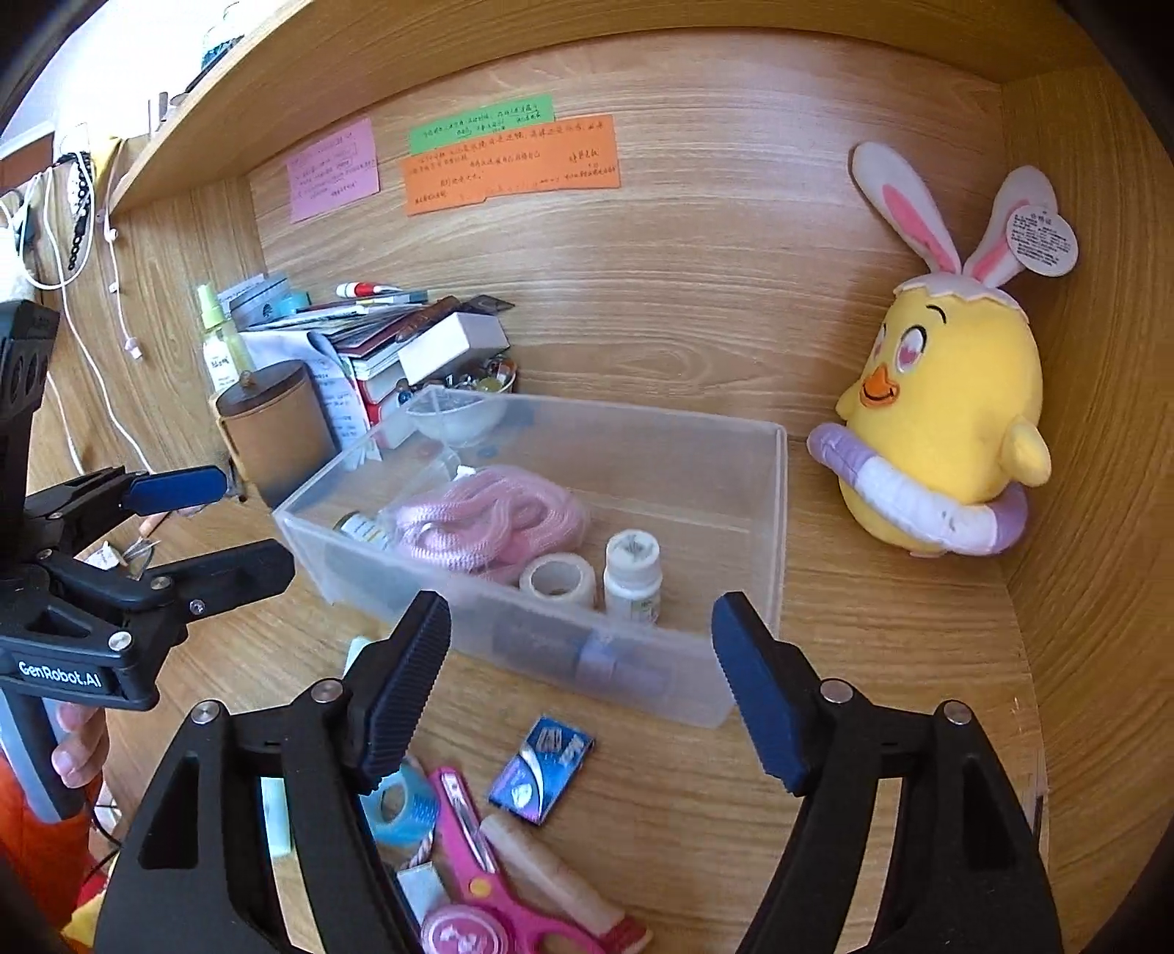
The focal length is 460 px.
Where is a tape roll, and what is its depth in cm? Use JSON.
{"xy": [556, 580], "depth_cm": 24.1}
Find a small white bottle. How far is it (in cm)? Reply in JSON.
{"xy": [633, 577], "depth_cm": 20.8}
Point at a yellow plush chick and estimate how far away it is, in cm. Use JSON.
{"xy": [947, 434], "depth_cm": 17.7}
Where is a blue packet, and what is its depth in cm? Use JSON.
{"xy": [541, 767], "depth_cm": 17.0}
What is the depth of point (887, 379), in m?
0.22
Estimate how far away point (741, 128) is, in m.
0.24
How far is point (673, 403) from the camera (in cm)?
39.4
